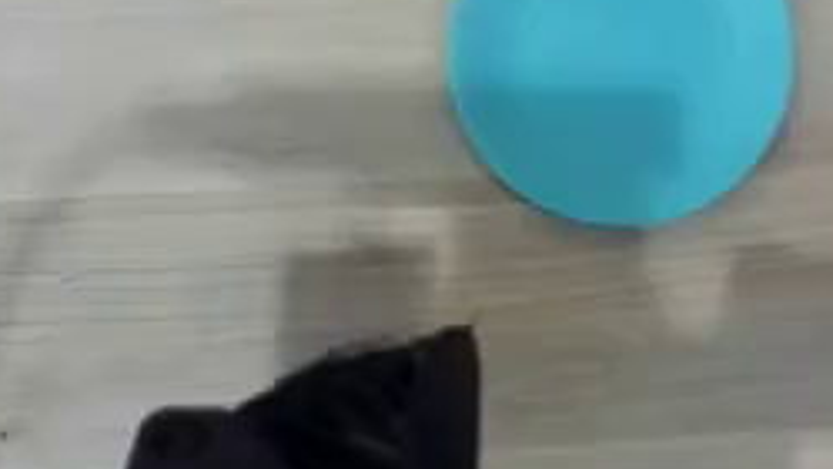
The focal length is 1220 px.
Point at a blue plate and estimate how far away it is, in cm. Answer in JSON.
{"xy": [617, 18], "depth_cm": 40.4}
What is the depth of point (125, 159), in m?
0.398
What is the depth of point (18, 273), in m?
0.396
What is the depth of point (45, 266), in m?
0.397
